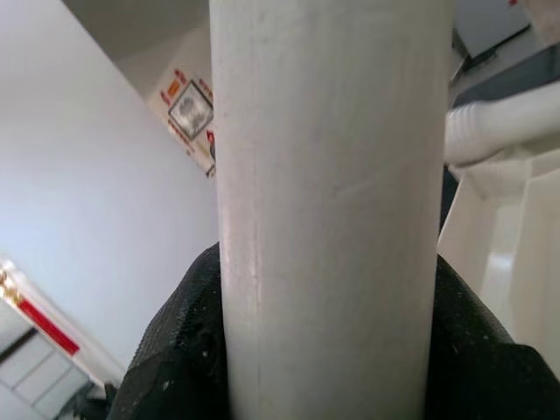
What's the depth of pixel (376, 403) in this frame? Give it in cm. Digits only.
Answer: 5.6
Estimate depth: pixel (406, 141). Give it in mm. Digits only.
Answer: 54
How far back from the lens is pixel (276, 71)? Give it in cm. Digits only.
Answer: 5.2
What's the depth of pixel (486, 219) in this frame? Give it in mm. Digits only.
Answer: 271
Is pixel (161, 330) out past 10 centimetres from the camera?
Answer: Nope
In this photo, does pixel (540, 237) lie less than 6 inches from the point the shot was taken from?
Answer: Nope
